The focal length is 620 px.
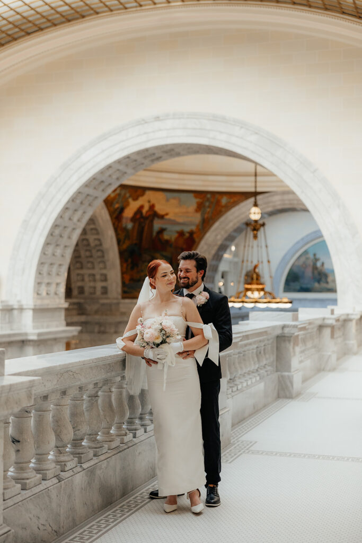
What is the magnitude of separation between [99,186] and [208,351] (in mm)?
10181

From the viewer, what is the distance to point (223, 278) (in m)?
27.0

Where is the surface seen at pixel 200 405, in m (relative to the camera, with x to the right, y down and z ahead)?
(0.11, 0.77, 3.56)

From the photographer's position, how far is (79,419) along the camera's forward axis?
11.4 feet

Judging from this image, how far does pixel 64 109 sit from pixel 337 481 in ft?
34.5

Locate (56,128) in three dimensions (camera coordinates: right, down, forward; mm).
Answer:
(-2579, -2969, 12891)

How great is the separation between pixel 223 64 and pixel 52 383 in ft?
32.7

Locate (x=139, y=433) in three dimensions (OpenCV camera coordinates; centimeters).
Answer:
(-27, 106, 409)

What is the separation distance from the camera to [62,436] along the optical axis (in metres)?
3.29

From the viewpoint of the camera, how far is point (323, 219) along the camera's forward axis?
11.3 m

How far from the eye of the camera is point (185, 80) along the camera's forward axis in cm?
1203

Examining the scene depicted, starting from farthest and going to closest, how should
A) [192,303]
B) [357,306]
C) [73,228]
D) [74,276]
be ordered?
[74,276], [73,228], [357,306], [192,303]

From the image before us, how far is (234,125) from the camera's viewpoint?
1169cm

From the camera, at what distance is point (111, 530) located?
10.6 ft

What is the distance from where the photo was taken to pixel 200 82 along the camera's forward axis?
470 inches

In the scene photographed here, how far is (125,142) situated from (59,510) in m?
9.91

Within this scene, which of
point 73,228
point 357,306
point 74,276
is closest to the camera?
point 357,306

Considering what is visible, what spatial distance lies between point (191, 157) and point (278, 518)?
1700cm

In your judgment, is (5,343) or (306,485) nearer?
(306,485)

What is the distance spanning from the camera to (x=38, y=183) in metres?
13.0

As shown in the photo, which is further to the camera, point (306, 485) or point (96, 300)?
point (96, 300)

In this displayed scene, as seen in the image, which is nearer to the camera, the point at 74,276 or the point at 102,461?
the point at 102,461

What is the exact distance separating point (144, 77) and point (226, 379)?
28.4ft
